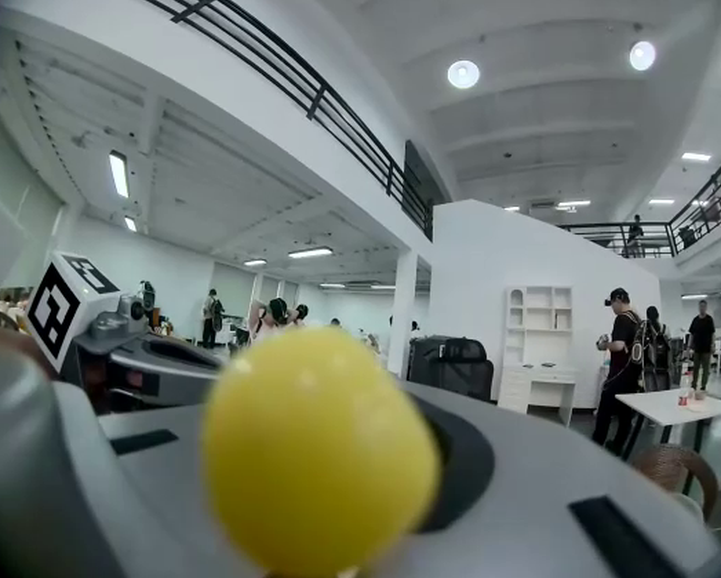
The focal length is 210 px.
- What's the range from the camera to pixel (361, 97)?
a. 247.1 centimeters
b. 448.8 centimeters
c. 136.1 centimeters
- a. 247.1 centimeters
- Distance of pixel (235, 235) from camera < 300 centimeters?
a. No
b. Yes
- a. No
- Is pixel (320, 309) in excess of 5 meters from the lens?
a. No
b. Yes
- b. Yes
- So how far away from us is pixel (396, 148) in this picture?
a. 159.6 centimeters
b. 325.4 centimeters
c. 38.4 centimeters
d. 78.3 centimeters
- b. 325.4 centimeters
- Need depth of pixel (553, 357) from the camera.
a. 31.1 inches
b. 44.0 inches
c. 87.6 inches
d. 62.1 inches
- c. 87.6 inches
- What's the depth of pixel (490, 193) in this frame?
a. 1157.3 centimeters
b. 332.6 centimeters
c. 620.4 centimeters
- c. 620.4 centimeters
